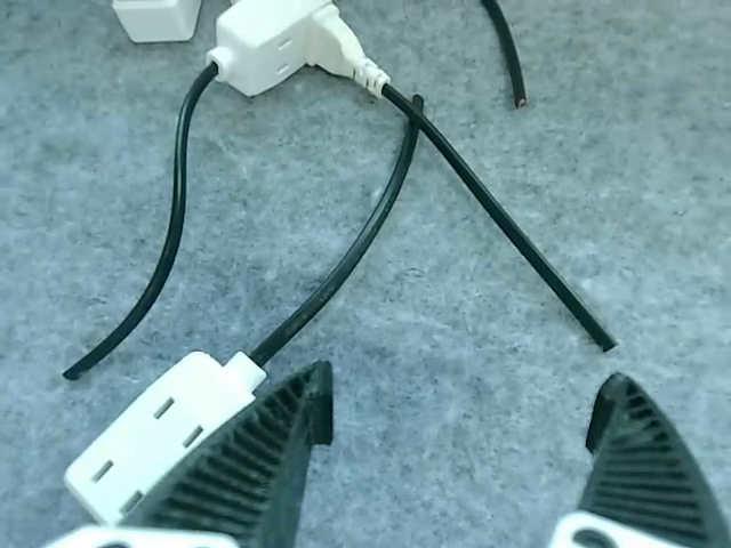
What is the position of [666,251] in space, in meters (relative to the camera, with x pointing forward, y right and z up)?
(0.180, 0.100, 0.008)

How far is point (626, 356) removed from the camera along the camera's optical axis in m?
0.17

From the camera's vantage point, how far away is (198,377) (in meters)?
0.15

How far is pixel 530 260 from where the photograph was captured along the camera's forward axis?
0.578 ft

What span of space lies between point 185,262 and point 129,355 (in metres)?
0.04

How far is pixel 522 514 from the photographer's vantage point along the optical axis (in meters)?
0.15

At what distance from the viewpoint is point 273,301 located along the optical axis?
179mm

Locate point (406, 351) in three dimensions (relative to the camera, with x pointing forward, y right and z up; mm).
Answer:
(170, 9, -25)

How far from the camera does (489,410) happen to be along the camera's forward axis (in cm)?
16.1

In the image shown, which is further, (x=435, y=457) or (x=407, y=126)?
(x=407, y=126)

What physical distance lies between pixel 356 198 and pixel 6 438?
5.59 inches

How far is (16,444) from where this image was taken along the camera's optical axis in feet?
0.54

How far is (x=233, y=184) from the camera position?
0.20m

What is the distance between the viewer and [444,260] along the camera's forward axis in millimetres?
182

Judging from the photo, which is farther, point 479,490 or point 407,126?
point 407,126

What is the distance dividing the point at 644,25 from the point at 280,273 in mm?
192

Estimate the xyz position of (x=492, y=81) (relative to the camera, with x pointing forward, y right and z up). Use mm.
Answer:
(217, 48, 81)

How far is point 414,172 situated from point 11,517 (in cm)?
17.5

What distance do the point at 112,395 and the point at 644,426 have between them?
0.511ft

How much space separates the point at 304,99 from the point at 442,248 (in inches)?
3.58
